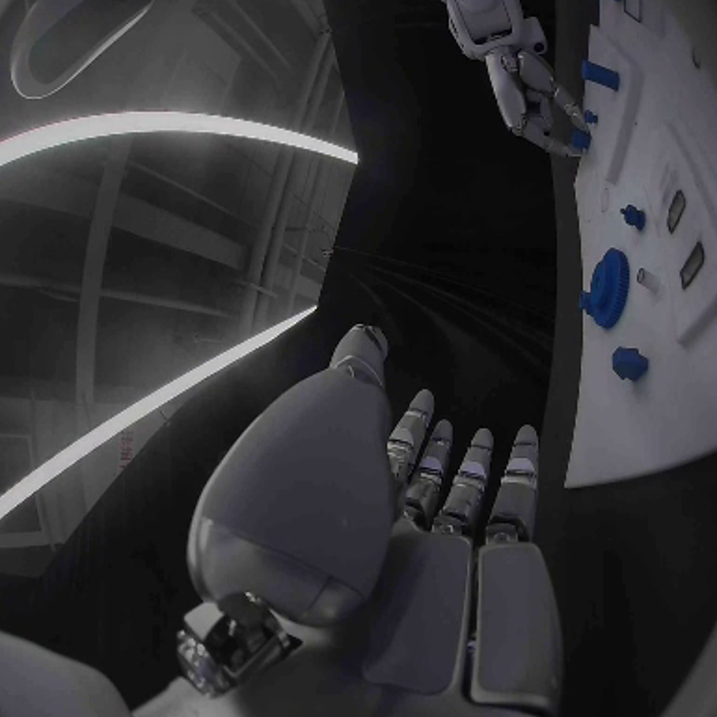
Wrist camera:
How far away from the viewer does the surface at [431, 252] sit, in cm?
116.2 centimeters.
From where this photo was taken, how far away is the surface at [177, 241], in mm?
1595 millimeters.
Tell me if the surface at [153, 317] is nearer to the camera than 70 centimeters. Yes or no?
No.
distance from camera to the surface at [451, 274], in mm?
1103 millimeters.
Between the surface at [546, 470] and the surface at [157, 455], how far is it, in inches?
42.1 inches.
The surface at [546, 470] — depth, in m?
0.247 meters.
